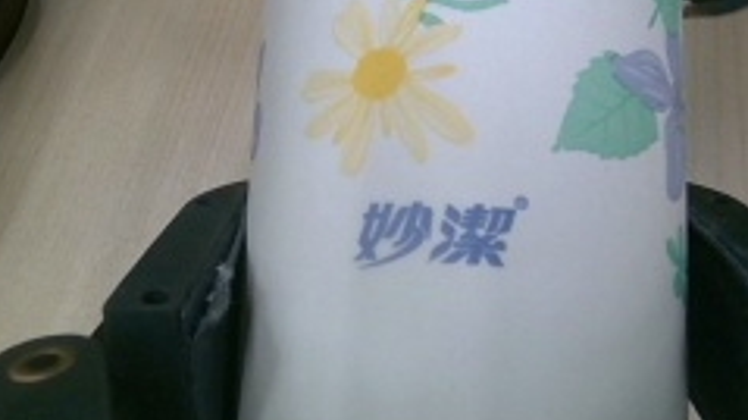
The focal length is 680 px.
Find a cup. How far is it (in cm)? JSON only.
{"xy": [467, 195], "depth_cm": 6.0}
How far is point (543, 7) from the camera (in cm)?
6.4
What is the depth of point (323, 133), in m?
0.066
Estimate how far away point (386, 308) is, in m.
0.059
